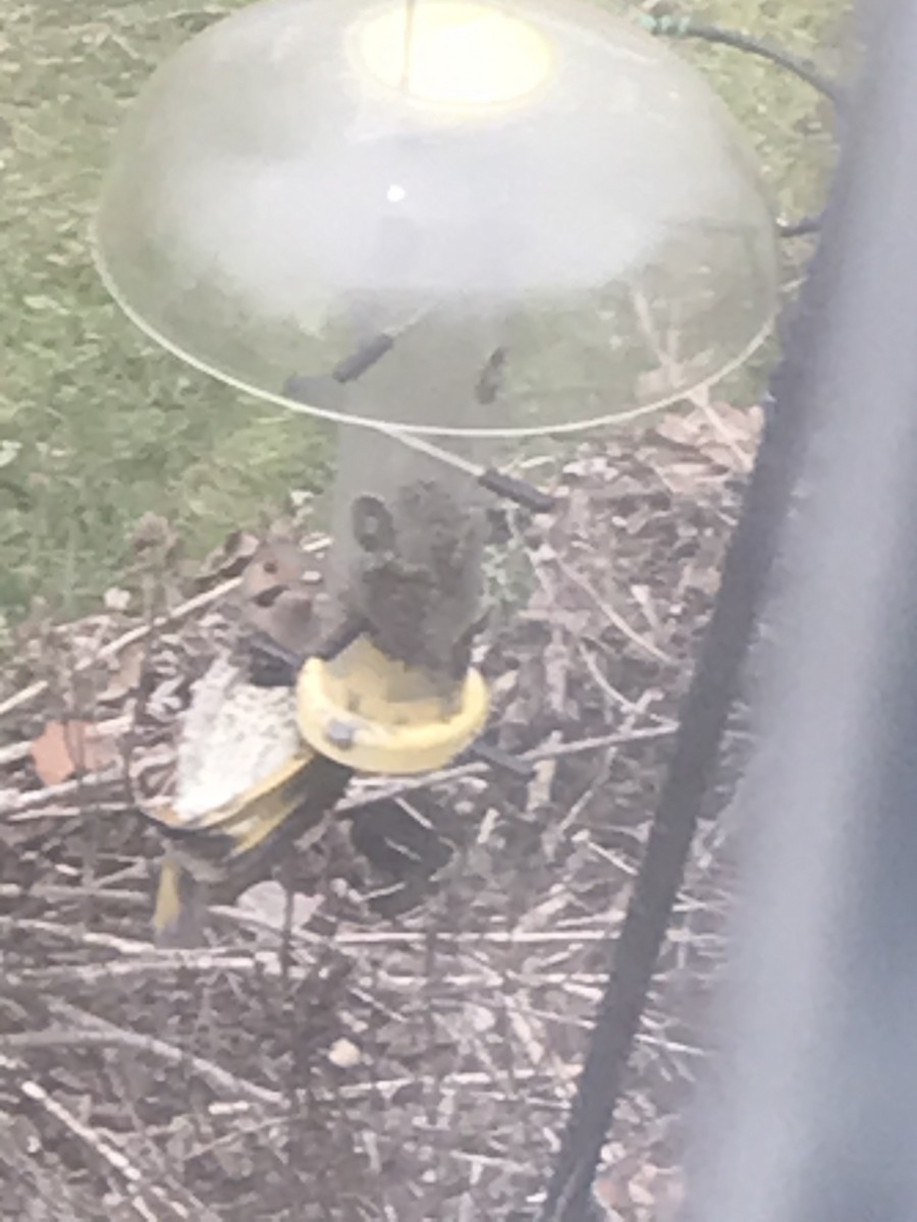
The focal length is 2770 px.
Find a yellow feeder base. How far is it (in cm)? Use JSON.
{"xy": [385, 713], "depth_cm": 104.7}
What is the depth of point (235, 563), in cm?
128.9
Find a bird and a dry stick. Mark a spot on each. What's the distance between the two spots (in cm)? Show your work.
Bird: at (245, 752), depth: about 109.7 cm
Dry stick: at (137, 1043), depth: about 115.7 cm
Gap in the image plane: about 13.4 cm
Depth gap = 115.7 - 109.7 = 6.0 cm
Distance = sqrt(gap in the image plane^2 + depth gap^2) = sqrt(13.4^2 + 6.0^2) = 14.7 cm
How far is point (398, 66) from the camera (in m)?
0.823
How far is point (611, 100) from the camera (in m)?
0.837
